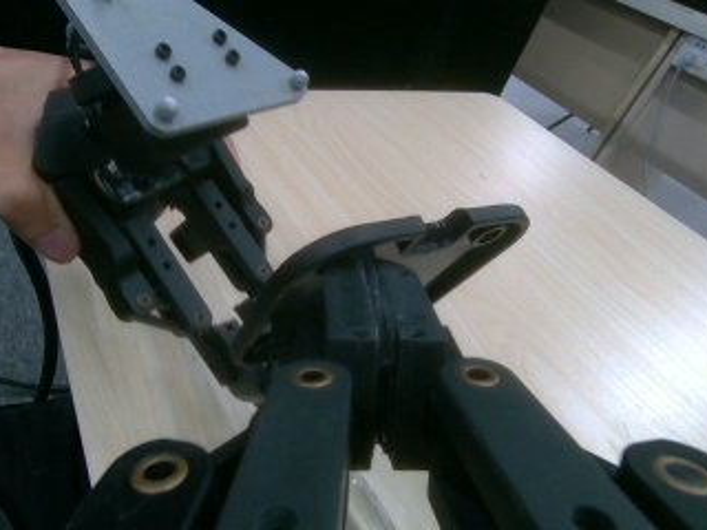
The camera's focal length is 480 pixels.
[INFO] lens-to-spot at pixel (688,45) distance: 1.352m
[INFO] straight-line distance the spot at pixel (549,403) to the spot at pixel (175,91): 0.272m
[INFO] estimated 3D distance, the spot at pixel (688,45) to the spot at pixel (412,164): 1.321m
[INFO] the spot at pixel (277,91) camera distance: 0.144m
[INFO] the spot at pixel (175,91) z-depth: 0.123m
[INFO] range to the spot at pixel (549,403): 0.297m
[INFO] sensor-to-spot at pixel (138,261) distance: 0.164m
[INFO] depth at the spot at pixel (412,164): 0.465m
